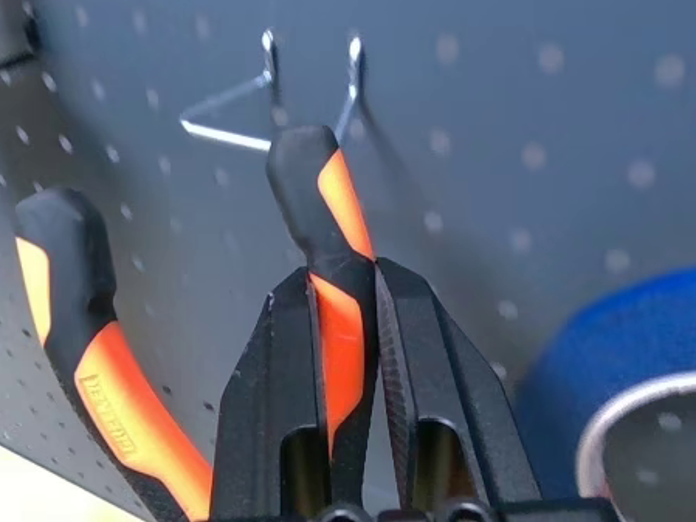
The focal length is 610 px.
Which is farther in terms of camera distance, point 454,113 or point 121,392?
point 454,113

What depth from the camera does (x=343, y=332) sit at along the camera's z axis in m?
0.118

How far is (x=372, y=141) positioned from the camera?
17.6 cm

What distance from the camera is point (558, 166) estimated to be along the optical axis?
160 millimetres

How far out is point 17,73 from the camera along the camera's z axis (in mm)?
216

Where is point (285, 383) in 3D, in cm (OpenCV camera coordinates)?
(-0.9, 1.8, 9.0)

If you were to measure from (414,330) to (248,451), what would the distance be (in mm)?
34

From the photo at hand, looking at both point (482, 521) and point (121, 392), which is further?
point (121, 392)

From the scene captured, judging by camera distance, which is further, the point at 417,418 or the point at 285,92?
the point at 285,92

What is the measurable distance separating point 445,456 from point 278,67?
0.419 ft

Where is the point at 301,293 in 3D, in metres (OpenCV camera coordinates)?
(-0.009, 0.006, 0.113)

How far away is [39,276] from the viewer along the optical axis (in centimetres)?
11.4

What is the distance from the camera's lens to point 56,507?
364 mm

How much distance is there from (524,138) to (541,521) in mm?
116

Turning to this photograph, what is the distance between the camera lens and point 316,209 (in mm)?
120

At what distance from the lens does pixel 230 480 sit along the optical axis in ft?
0.250

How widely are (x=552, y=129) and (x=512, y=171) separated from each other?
0.051ft
